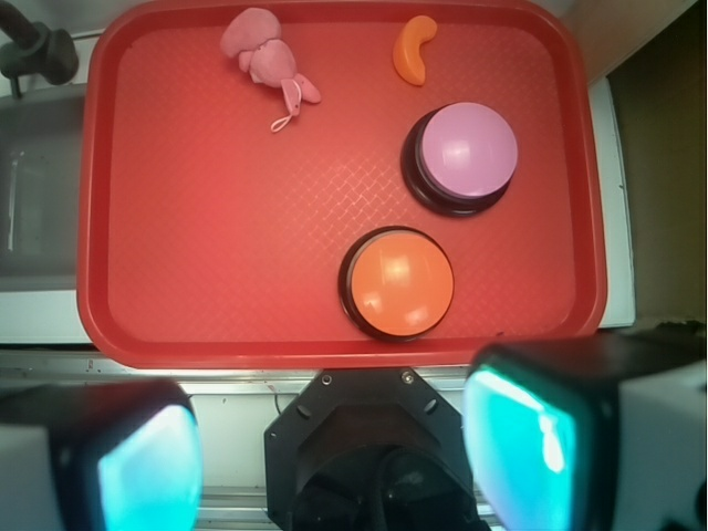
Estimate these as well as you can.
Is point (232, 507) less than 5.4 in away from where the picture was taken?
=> no
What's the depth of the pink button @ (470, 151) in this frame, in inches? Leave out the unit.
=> 10.1
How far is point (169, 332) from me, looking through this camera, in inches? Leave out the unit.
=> 10.9
